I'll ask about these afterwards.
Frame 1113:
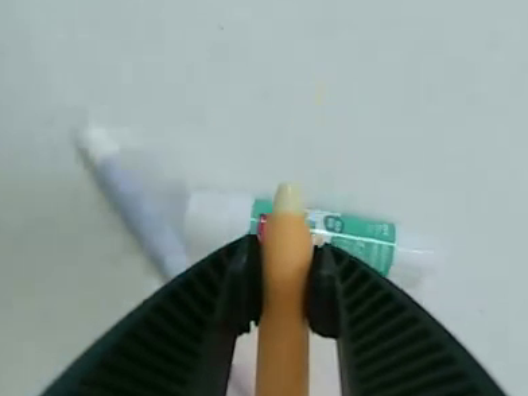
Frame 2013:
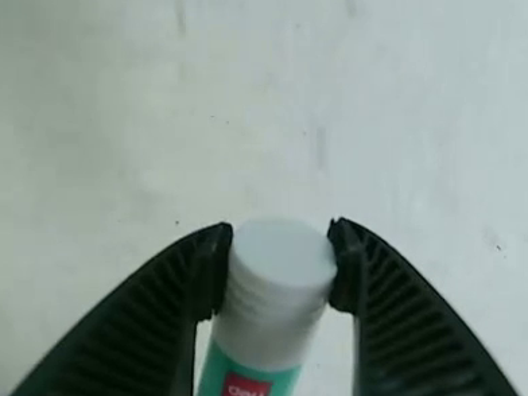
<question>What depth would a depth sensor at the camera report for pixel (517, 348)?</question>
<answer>Around 29.3 centimetres</answer>
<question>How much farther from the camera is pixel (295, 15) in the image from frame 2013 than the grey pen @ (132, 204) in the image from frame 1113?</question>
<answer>4.6 centimetres</answer>
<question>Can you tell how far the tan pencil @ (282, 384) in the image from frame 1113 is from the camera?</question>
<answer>Around 13.8 centimetres</answer>
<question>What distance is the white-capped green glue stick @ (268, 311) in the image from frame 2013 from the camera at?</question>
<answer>Around 12.7 centimetres</answer>
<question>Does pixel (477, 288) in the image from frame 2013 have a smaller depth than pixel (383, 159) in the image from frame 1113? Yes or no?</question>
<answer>No</answer>
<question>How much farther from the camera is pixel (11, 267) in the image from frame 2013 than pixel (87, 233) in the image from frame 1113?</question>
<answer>4.4 centimetres</answer>
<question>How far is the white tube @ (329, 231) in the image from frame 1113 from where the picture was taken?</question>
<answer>Around 21.7 centimetres</answer>
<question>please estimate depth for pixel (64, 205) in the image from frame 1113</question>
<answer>Around 23.6 centimetres</answer>
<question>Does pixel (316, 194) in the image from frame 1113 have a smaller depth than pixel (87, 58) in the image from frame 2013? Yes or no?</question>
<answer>Yes</answer>
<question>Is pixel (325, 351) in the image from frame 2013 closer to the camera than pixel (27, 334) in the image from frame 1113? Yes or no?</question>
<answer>No</answer>
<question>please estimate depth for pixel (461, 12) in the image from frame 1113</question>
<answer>Around 22.9 centimetres</answer>
